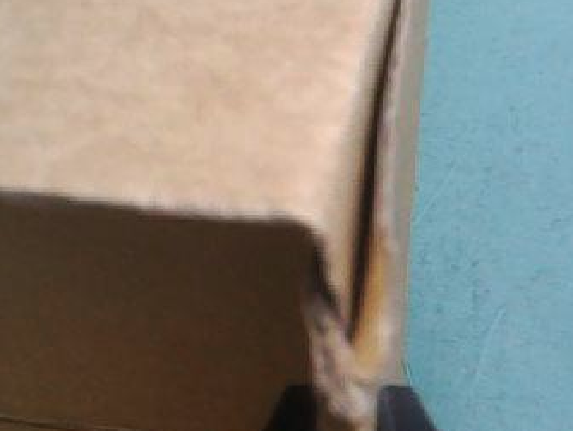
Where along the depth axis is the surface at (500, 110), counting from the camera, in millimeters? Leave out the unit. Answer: 306
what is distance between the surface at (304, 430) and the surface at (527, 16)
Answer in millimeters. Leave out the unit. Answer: 258
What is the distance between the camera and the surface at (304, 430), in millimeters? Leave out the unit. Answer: 103
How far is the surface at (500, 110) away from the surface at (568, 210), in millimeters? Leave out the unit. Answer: 46
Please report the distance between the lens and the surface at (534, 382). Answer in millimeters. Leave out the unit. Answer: 263
